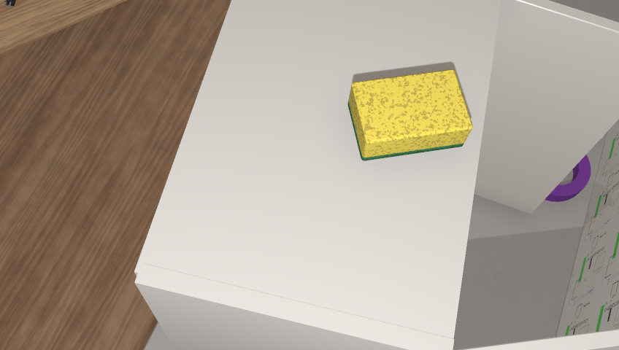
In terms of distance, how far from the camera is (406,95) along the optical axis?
63.5cm

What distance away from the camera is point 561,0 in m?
1.33

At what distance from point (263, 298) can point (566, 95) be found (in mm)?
483

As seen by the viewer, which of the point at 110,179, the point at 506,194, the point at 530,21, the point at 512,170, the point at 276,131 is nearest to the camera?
the point at 276,131

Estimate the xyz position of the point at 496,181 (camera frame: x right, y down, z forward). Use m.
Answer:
(0.293, 0.011, 1.080)

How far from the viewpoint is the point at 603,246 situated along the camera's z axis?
4.985 ft

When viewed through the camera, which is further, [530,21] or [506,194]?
[506,194]

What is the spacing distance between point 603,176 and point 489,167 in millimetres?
814

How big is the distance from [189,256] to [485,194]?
2.162ft

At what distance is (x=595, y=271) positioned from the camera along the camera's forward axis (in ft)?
4.95

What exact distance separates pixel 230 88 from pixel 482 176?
0.54 m

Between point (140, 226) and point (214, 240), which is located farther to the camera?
point (140, 226)

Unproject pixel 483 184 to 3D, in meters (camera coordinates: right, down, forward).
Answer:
(0.277, 0.015, 1.100)

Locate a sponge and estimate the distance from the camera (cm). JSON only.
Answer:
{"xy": [409, 114], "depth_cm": 62.6}

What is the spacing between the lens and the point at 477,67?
27.53 inches

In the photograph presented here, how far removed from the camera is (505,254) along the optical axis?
1100mm

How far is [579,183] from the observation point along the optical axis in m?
1.14

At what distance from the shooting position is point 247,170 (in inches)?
25.02
